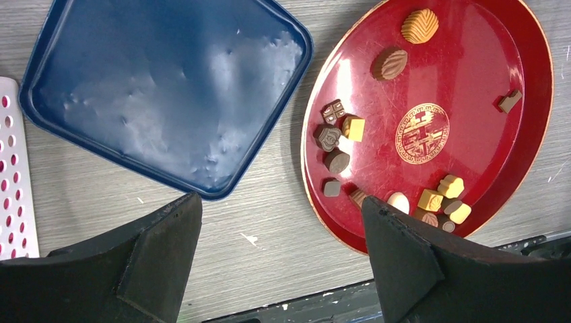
Q1. In a mirrored, selfie-style preview of this shot, which way from the blue lid is the illegible gold emblem: right or left?
[a] right [b] left
A1. [b]

Q2. A scan reads the image's pixels row by row starting from the top. Which does it reach first, the blue lid or the illegible gold emblem?
[a] the illegible gold emblem [b] the blue lid
A2. [b]

Q3. For a narrow frame that holds only half the photo, right or left, which half should go in so the illegible gold emblem is included?
[a] right [b] left
A3. [a]

Q4. To shove the blue lid toward the middle of the image, which side of it do you press on, left or right?
[a] left [b] right
A4. [a]

